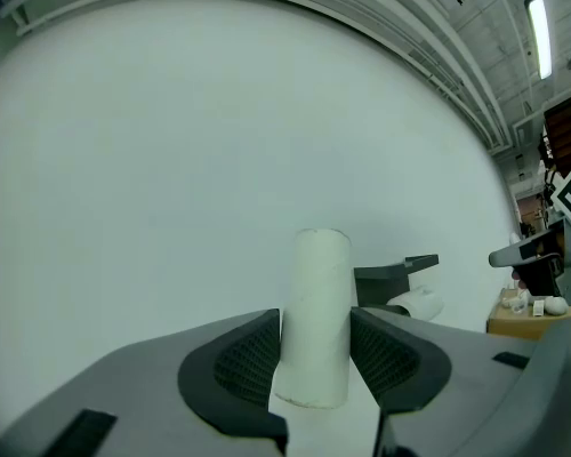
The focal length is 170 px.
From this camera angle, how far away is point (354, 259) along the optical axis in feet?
1.09

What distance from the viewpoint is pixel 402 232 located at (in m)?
0.39

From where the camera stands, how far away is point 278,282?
0.28 meters

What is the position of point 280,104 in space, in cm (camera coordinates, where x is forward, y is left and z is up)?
(37.2, 2.2, 30.4)

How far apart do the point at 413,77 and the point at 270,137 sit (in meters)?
1.59

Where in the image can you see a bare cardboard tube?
(320, 312)

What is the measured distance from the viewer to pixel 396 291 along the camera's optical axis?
1.103 feet

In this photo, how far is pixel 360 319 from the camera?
92mm

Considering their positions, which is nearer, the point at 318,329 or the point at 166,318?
the point at 318,329

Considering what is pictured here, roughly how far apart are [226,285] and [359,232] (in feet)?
0.91

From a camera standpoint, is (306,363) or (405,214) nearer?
(306,363)

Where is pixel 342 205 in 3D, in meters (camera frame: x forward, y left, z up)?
(0.353, -0.120, 0.051)

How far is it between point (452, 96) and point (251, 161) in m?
2.31

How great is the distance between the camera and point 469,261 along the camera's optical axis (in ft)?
1.68

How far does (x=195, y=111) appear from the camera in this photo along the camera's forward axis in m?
0.31

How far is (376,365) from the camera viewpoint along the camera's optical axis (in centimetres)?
7.4

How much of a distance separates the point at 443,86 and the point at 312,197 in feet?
6.78

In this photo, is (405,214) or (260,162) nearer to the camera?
(260,162)
